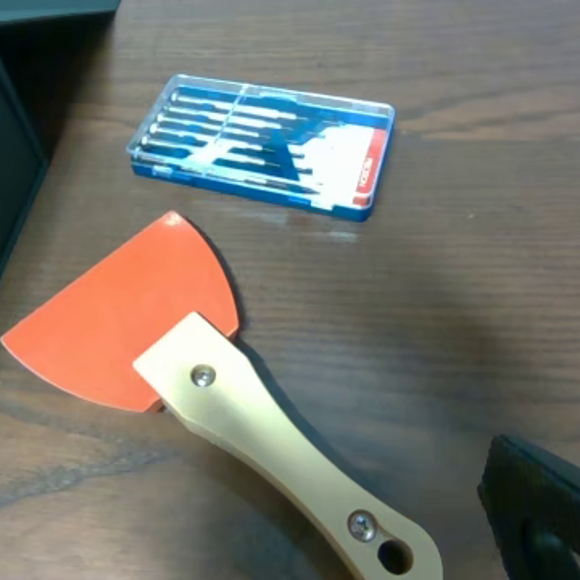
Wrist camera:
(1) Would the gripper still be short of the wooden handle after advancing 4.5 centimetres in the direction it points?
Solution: yes
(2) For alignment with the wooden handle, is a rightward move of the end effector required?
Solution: no
